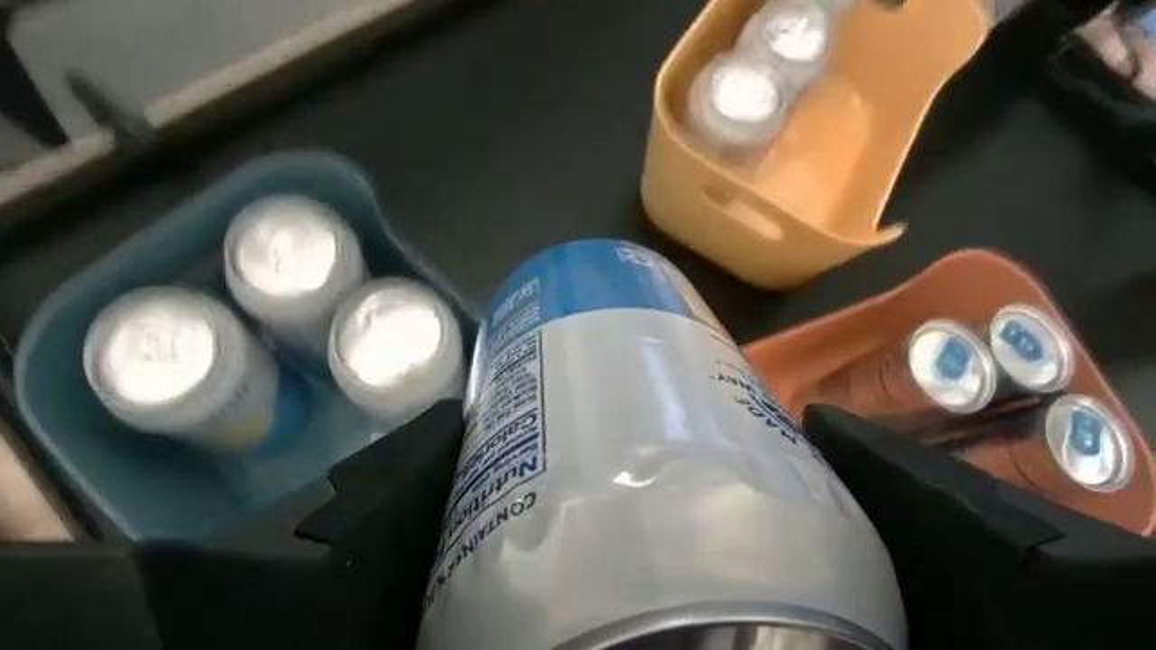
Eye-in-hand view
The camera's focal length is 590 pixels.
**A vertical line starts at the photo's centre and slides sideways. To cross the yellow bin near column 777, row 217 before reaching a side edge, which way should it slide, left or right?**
right

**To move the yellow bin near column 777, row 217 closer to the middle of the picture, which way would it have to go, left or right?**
left

